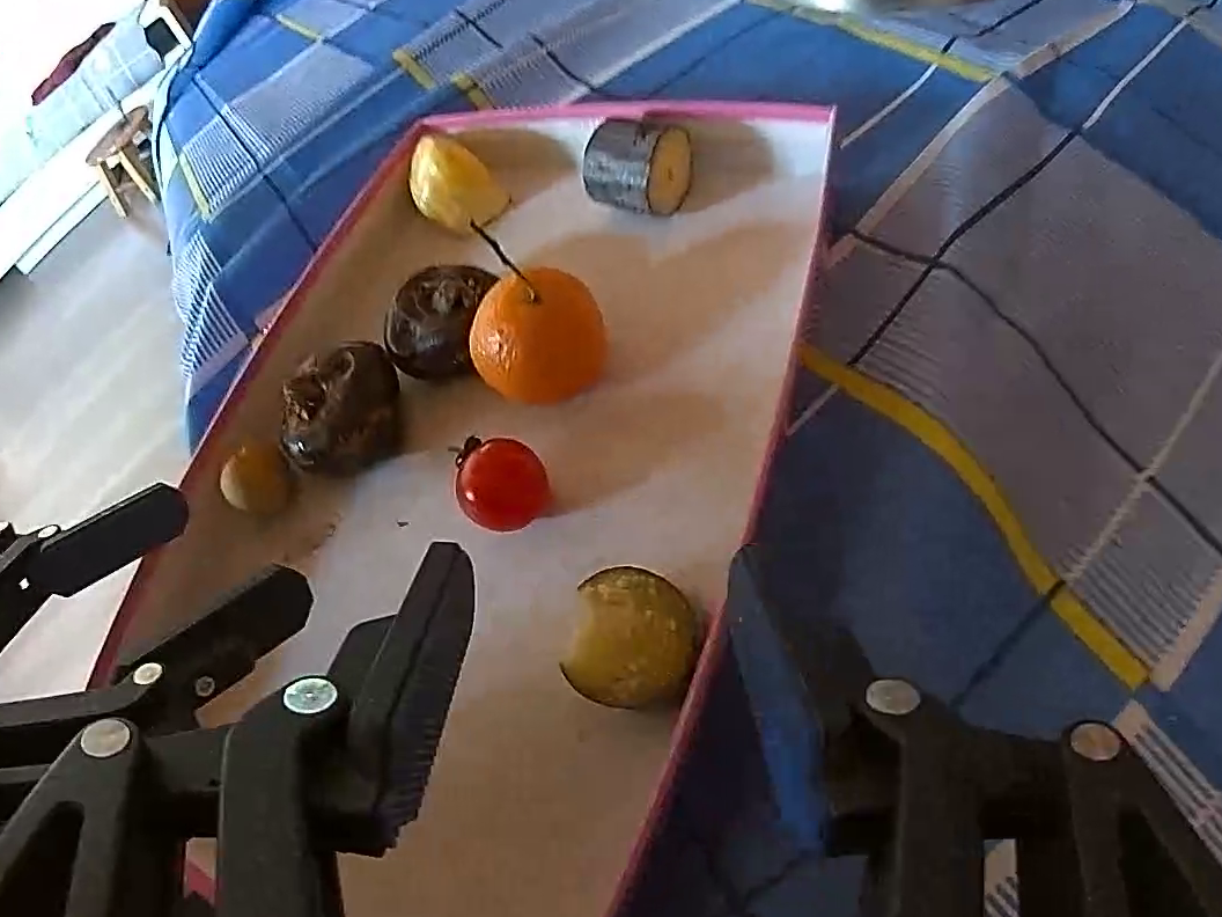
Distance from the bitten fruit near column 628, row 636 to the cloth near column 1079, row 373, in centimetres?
Estimated: 15.2 cm.
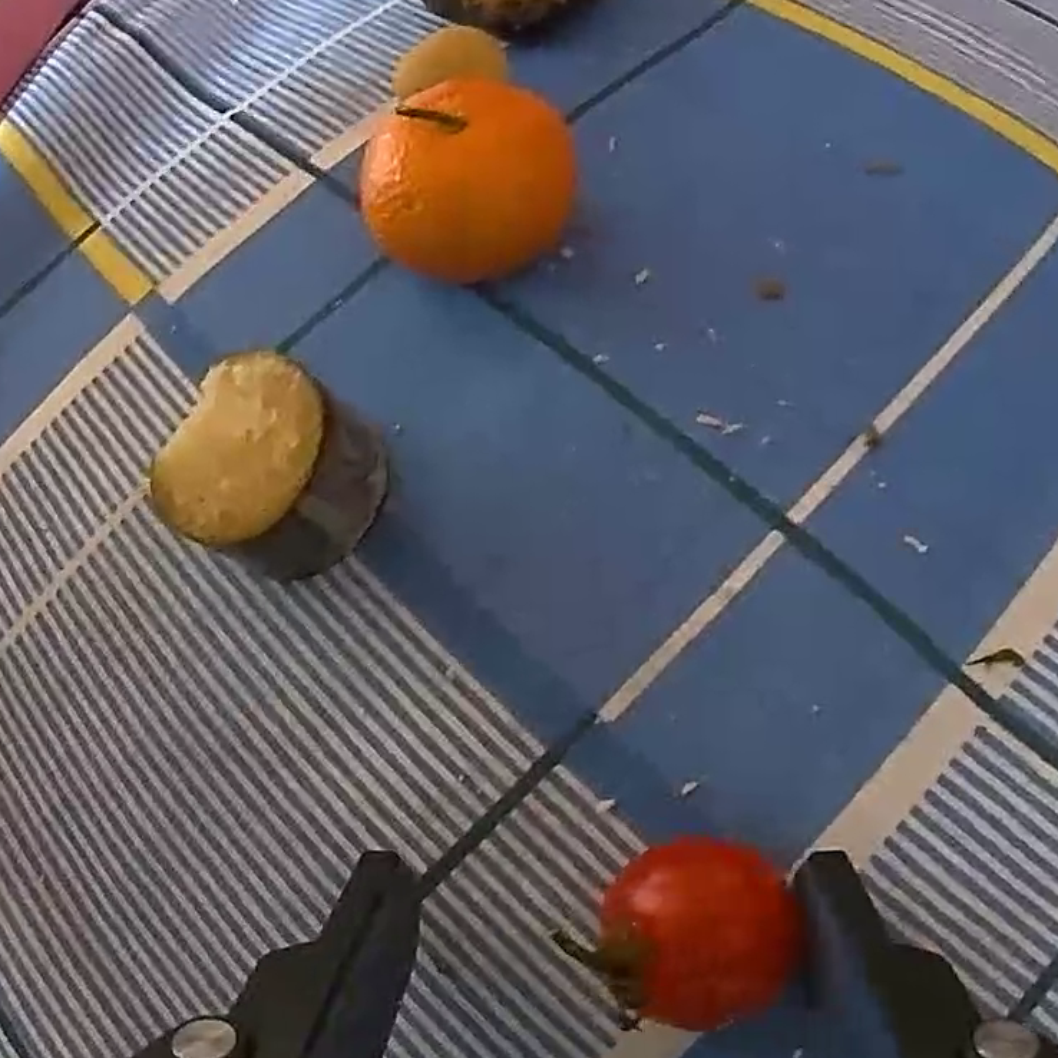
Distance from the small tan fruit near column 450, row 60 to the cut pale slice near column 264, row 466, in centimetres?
Estimated: 10.1 cm.
